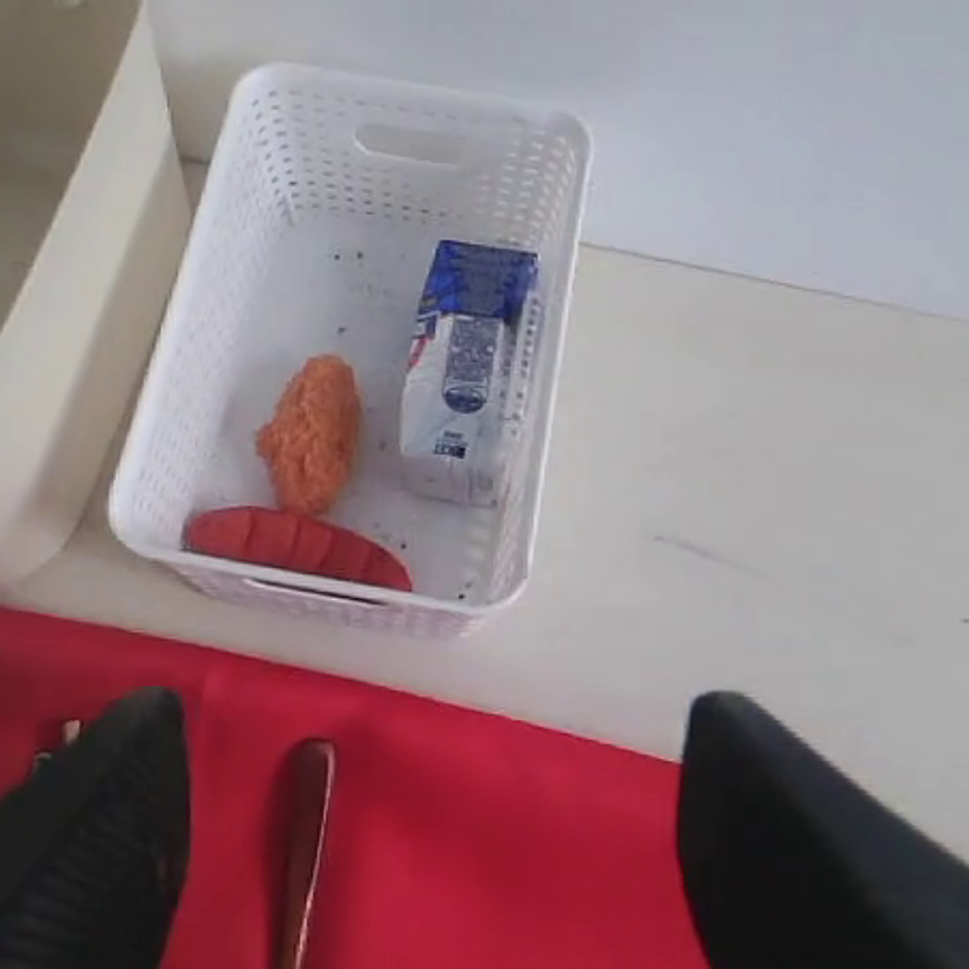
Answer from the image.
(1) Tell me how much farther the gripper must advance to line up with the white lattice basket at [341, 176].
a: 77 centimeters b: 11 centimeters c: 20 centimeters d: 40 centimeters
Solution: d
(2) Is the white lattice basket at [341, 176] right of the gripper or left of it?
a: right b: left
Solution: b
